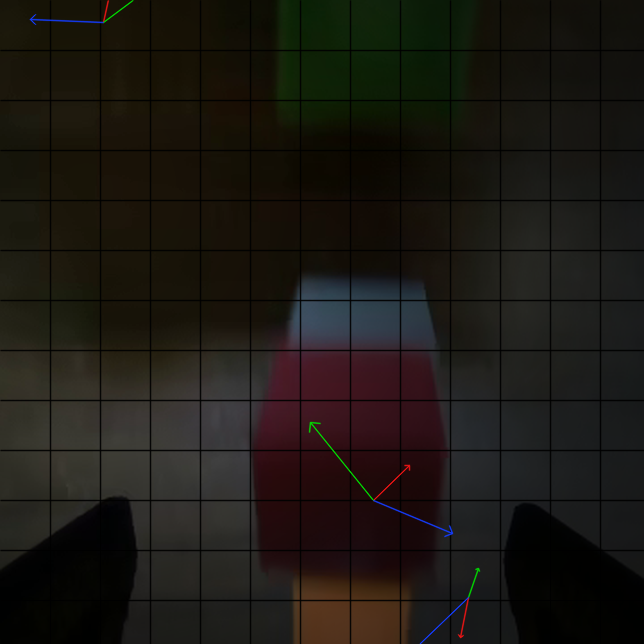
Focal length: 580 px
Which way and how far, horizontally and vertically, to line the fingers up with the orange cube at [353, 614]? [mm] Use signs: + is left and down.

(-8, +34)

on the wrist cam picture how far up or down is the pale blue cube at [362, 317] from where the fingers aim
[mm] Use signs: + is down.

-28

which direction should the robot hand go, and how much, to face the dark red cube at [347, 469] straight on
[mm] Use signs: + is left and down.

(-5, -25)

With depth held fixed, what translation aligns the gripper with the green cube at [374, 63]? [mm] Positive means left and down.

(-7, -71)

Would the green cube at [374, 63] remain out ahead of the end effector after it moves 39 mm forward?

Nope.

